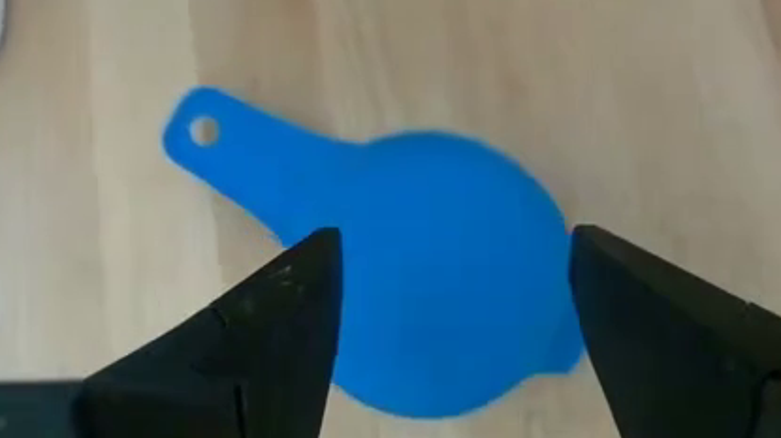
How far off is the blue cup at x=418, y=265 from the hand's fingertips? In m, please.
0.037 m.
